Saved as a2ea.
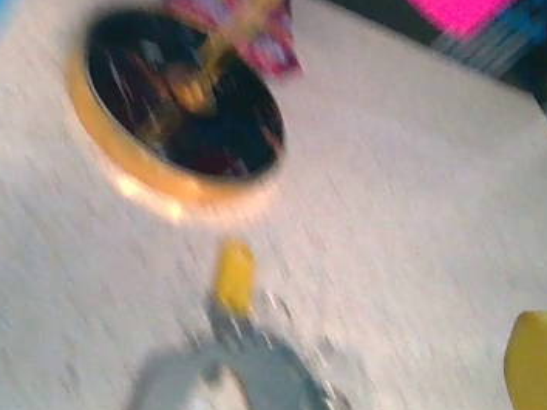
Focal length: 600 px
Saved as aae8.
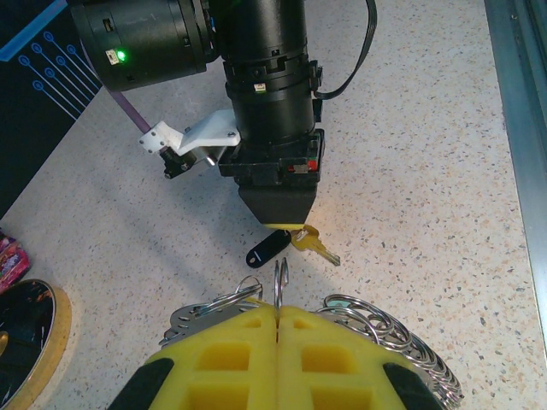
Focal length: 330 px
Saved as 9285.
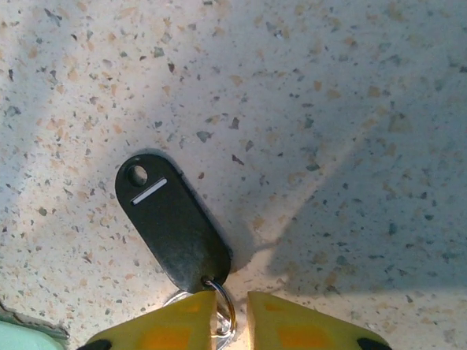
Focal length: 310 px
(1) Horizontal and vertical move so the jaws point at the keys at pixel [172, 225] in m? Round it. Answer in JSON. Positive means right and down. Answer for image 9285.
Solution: {"right_m": -0.02, "down_m": -0.02}
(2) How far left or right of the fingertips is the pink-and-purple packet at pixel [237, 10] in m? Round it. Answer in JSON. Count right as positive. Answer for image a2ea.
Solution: {"right_m": 0.02}
